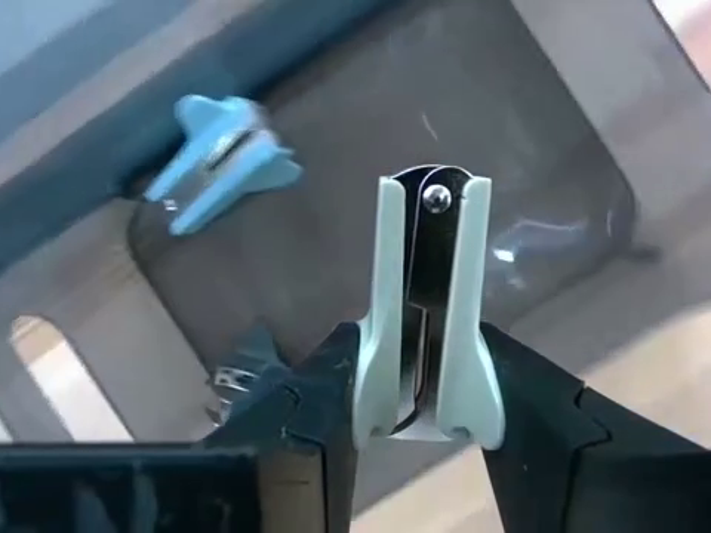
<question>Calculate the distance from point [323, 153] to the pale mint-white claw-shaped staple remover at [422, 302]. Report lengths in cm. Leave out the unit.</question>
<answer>10.3</answer>
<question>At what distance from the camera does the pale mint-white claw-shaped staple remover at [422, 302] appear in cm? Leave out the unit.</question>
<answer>9.8</answer>
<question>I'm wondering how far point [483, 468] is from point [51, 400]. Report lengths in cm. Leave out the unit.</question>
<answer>17.4</answer>
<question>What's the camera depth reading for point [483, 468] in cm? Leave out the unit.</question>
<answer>18.3</answer>
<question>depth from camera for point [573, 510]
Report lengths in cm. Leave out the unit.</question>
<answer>5.9</answer>
